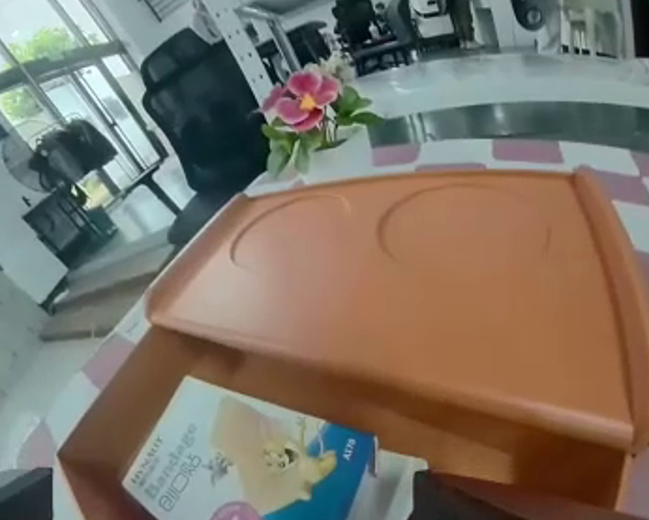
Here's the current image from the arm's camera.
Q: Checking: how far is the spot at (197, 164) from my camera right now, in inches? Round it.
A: approximately 51 in
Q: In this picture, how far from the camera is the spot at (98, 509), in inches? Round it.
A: approximately 3 in
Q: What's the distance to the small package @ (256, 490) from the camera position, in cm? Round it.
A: approximately 10 cm
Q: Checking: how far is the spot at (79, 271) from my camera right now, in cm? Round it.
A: approximately 215 cm
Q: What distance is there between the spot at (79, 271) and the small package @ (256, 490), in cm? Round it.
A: approximately 313 cm
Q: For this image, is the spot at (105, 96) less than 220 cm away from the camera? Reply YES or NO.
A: NO
